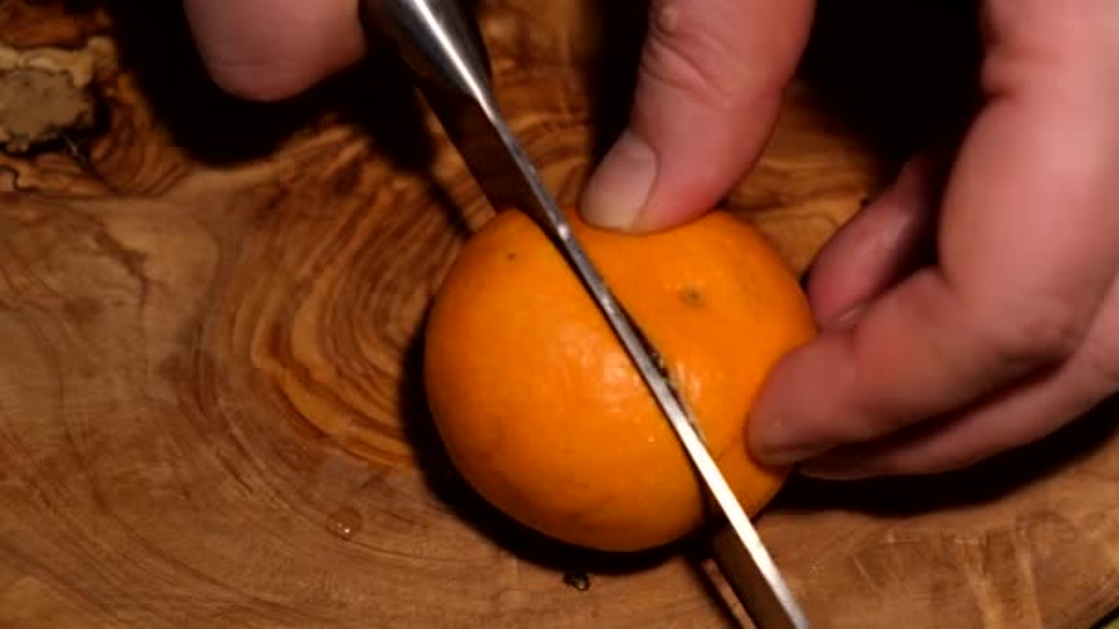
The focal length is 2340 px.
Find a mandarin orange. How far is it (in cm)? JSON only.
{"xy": [586, 387], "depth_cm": 32.6}
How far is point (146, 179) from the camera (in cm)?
38.7
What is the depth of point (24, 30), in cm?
39.4
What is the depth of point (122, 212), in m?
0.38
